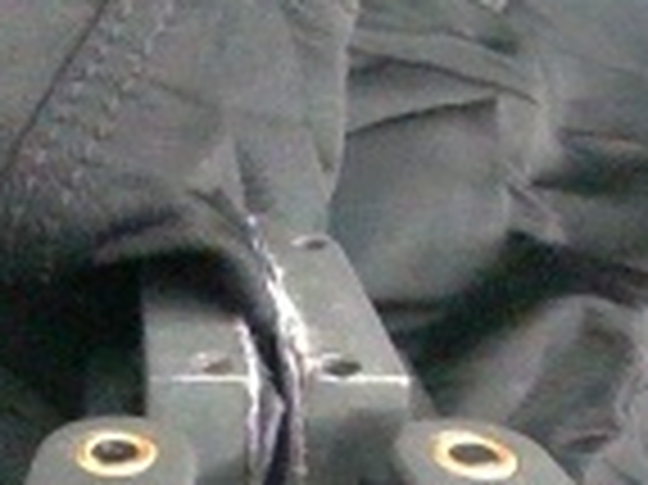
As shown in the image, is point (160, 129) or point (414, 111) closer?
point (160, 129)

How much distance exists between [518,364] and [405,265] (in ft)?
0.079

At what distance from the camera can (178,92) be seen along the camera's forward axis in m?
0.105

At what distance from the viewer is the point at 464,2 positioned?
20.5 cm

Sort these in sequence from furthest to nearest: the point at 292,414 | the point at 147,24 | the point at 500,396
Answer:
the point at 500,396
the point at 147,24
the point at 292,414

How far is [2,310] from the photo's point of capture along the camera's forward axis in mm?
90

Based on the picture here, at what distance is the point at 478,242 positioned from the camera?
0.177 meters

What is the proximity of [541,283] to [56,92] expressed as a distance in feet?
0.366

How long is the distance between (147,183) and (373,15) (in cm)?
10.3

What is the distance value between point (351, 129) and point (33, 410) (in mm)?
94

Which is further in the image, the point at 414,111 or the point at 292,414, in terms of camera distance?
the point at 414,111

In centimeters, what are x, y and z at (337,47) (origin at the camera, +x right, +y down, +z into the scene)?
(0.2, -3.1, 15.7)

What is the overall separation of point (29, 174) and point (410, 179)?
0.313 ft

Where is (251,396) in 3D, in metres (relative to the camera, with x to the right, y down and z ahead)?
(-0.006, 0.012, 0.080)

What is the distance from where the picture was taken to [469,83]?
0.637ft

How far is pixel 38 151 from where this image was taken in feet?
0.291

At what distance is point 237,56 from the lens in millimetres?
119

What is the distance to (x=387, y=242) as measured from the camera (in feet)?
0.538

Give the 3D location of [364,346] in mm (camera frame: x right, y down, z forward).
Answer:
(3, 9, 86)

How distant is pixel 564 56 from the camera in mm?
224

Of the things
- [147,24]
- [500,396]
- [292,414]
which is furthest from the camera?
[500,396]

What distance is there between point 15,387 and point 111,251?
0.016 meters
